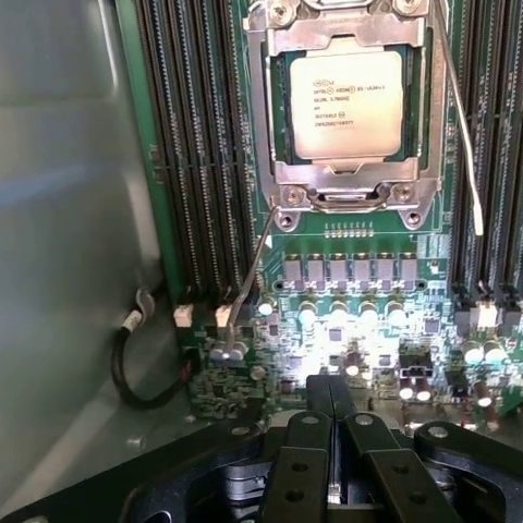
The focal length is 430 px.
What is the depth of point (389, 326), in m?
0.207
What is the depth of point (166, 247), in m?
0.207
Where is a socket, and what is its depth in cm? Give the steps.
Pixel: (350, 180)
Opposite edges: (251, 116), (445, 113)
Size in the image = √((445 − 251)² + (116 − 113)²) = 194 px
Real size ≈ 7.8 cm
Distance = focal length × real size ÷ size in the image = 430 × 7.8 ÷ 194 = 17.3 cm
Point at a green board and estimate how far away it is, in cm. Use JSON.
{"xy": [382, 284], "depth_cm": 19.9}
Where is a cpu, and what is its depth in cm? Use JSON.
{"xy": [345, 105], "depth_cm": 16.6}
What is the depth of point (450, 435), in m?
0.101
